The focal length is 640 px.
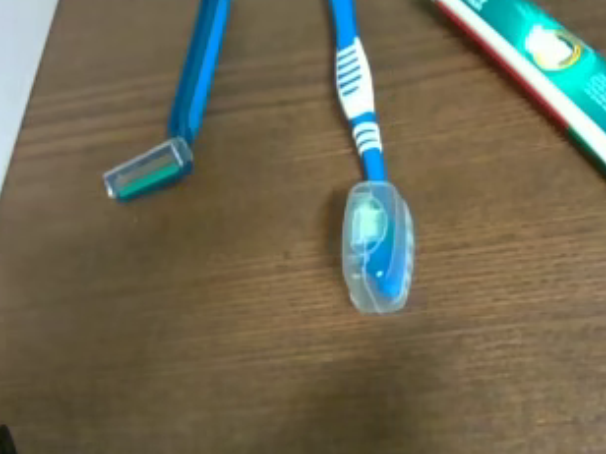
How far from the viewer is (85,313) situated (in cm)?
22.4

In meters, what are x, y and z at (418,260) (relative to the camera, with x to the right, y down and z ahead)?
(0.037, 0.011, 0.203)

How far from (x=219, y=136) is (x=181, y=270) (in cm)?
5.8

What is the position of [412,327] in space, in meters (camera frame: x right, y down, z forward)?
(0.033, 0.030, 0.193)

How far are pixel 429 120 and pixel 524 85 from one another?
0.034 metres

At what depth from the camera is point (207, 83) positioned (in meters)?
0.258

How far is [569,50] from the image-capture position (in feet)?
0.687

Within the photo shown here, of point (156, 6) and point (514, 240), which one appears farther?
point (156, 6)

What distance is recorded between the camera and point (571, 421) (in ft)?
0.552

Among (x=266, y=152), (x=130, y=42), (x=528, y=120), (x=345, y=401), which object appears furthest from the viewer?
(x=130, y=42)

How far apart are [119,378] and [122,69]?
142 millimetres

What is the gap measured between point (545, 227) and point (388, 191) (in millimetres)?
51

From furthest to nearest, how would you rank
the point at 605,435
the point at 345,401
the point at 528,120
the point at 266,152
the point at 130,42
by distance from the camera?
the point at 130,42 → the point at 266,152 → the point at 528,120 → the point at 345,401 → the point at 605,435

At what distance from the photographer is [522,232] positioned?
0.653 ft

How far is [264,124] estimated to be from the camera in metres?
0.248

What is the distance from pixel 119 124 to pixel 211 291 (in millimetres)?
94

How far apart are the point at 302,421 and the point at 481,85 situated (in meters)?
0.135

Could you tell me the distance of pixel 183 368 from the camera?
20.4 cm

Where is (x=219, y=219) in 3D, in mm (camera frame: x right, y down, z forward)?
(-30, -3, 230)

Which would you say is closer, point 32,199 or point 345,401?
point 345,401

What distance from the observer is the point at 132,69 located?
28.3cm

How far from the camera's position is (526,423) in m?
0.171

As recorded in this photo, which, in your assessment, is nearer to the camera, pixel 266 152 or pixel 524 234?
pixel 524 234
